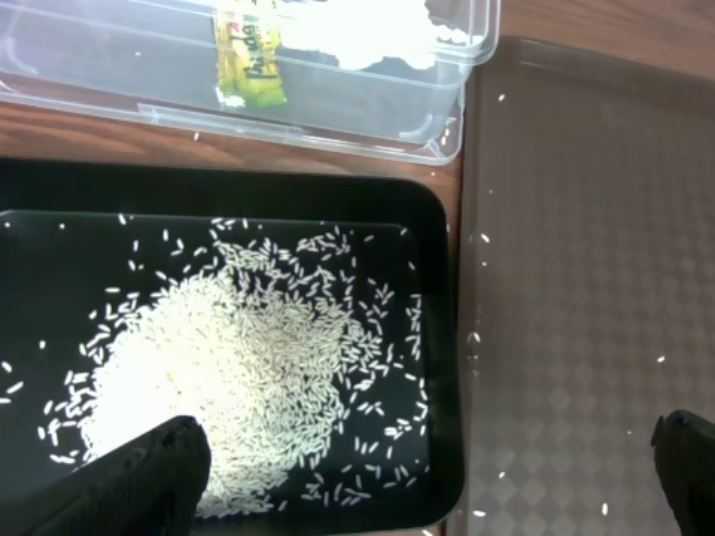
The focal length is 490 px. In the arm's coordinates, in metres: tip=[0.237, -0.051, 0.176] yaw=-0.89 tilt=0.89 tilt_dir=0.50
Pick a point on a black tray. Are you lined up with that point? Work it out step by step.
Black tray: at (52, 192)
Where the gripper would land if it went straight down: (351, 465)
Offset right in the picture ≈ -0.177 m
Offset up in the picture ≈ 0.139 m
Picture right, in the arm's axes = (cos(yaw), sin(yaw)) = (cos(-0.89), sin(-0.89)) = (0.629, -0.777)
Picture up, in the arm's axes = (-sin(yaw), cos(yaw)) = (0.777, 0.629)
Move = offset right × picture right + offset up × picture up = -0.177 × (0.629, -0.777) + 0.139 × (0.777, 0.629) = (-0.003, 0.225) m
Goal = tip + move = (0.237, -0.051) + (-0.003, 0.225) = (0.234, 0.174) m
Length of the move = √((-0.003)² + 0.225²) = 0.225 m
Lined up (within 0.02 m)? 0.225 ≥ 0.02, so no
